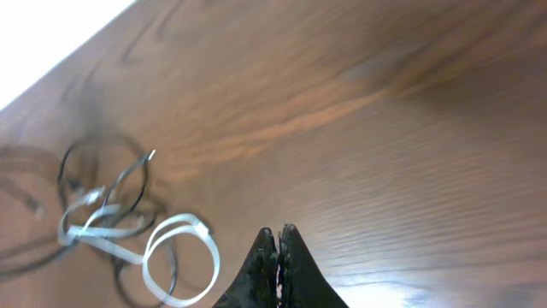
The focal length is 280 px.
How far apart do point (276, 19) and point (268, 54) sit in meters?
0.046

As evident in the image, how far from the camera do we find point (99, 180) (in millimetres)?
480

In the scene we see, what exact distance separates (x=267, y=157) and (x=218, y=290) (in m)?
0.177

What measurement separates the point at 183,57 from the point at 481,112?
1.254 ft

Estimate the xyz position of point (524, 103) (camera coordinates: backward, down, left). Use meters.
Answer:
(-0.230, -0.042, -0.213)

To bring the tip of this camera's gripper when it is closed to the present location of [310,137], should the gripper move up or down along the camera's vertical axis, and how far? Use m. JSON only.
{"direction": "up", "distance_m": 0.053}

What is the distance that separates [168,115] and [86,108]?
0.736ft

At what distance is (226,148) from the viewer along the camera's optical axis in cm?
36.5

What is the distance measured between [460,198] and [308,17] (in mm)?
254

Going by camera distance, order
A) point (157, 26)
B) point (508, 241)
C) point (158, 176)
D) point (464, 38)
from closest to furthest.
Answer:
point (508, 241)
point (464, 38)
point (158, 176)
point (157, 26)

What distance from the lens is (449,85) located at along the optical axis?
0.257 meters

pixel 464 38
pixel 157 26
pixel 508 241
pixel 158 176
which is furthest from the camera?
pixel 157 26

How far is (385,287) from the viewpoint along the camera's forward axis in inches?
10.30

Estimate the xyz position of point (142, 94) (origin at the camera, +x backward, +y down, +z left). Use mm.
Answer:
(-456, -96, 212)

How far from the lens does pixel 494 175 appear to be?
234 mm

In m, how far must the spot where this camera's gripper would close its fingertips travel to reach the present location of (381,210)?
0.208

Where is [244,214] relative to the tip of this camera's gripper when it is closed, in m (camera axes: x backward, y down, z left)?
(-0.246, 0.040, 0.032)

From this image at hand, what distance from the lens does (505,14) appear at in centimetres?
24.3

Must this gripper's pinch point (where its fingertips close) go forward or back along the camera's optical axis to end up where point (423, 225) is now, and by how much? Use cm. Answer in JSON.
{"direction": "forward", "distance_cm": 15.9}

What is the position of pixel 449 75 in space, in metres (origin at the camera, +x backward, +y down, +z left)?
(-0.257, -0.072, -0.168)

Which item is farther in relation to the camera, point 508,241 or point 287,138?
point 287,138

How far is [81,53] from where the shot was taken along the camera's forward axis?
0.557 m

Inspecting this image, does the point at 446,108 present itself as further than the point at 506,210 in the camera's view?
Yes

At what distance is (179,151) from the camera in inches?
15.81

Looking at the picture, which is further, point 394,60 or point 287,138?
point 287,138

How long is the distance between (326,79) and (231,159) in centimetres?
15.3

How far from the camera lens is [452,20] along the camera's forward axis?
26.1cm
